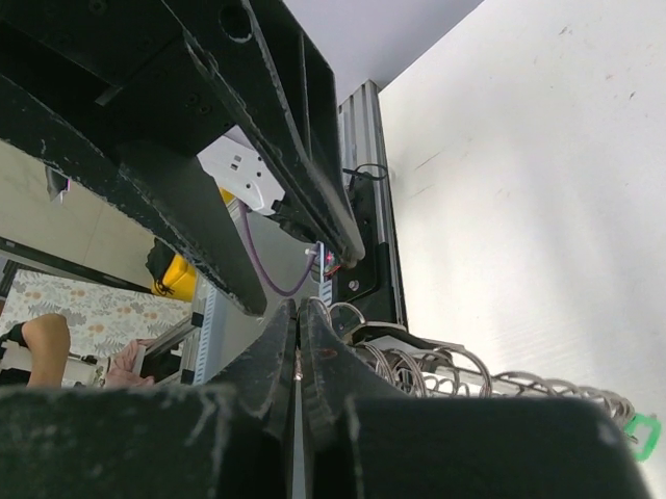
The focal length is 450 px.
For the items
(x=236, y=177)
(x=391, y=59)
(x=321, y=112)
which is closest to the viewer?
(x=321, y=112)

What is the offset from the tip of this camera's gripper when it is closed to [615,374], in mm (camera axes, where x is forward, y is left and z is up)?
(184, -213, -71)

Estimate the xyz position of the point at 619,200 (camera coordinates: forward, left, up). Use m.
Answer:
(0.382, -0.234, 0.041)

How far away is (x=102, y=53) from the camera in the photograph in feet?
0.417

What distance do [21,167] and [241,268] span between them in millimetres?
2848

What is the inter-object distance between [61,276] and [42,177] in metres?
0.587

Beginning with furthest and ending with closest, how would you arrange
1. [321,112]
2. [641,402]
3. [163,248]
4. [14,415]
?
[163,248] → [641,402] → [321,112] → [14,415]

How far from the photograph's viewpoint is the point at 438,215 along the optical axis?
0.532 metres

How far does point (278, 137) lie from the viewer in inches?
5.05

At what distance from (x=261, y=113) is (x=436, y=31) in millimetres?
660

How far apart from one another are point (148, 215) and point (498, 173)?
428mm

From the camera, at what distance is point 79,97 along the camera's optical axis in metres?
0.128

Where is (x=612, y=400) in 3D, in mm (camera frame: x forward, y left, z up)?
(325, -195, -106)

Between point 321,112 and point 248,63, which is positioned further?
point 321,112

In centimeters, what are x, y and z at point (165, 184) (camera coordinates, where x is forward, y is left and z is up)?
(14.5, 5.5, 2.1)

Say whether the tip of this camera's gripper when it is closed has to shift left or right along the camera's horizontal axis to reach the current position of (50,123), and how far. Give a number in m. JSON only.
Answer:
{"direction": "left", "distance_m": 0.068}

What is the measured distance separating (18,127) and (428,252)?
0.449 m

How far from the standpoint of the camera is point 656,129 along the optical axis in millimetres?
383

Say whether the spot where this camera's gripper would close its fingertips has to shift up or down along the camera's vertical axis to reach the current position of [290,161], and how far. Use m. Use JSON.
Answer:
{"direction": "up", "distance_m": 0.045}

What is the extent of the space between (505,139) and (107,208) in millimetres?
2656

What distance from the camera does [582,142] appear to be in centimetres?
42.9

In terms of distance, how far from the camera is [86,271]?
2.465m

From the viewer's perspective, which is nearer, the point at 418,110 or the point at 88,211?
the point at 418,110

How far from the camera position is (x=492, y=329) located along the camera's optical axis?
1.383 feet

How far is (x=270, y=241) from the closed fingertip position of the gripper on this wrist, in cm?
69.2

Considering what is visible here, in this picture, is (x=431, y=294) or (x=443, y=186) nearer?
(x=431, y=294)

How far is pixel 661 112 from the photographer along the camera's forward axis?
386 millimetres
